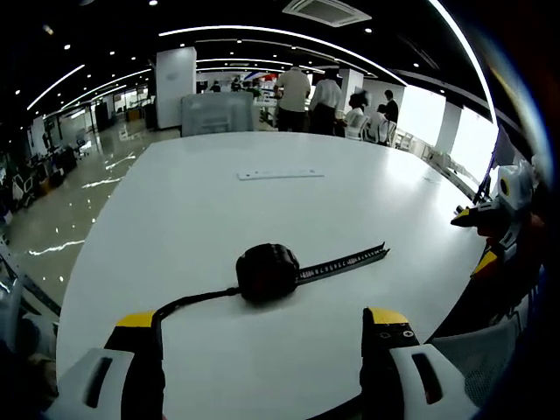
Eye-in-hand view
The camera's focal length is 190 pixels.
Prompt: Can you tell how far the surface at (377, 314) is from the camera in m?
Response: 0.088 m

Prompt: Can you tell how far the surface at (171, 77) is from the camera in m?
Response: 3.169 m

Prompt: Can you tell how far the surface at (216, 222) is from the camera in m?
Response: 0.387 m

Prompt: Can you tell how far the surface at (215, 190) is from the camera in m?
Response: 0.484 m

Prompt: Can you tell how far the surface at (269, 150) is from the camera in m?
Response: 0.763 m

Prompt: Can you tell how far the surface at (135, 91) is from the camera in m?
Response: 3.621 m

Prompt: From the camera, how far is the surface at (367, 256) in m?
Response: 0.337 m

